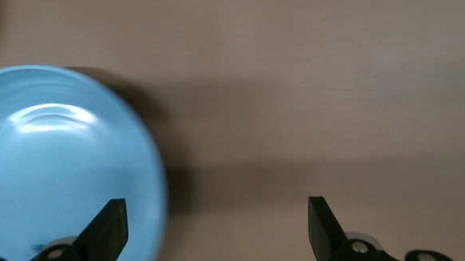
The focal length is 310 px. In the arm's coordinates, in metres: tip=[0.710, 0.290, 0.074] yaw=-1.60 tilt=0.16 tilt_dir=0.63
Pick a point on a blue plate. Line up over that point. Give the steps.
Blue plate: at (65, 147)
Going straight down, the gripper lands at: (233, 166)
Gap right in the picture ≈ -0.135 m
Gap up in the picture ≈ 0.016 m
Picture right, in the arm's axes = (cos(yaw), sin(yaw)) = (cos(-1.60), sin(-1.60)) = (-0.029, -1.000)
Picture up, in the arm's axes = (-sin(yaw), cos(yaw)) = (1.000, -0.029)
Move = gap right × picture right + gap up × picture up = -0.135 × (-0.029, -1.000) + 0.016 × (1.000, -0.029) = (0.020, 0.135) m
New position = tip + move = (0.710, 0.290) + (0.020, 0.135) = (0.730, 0.425) m
Length of the move = √(0.020² + 0.135²) = 0.136 m
Lined up to begin with (within 0.02 m)? 0.136 ≥ 0.02, so no
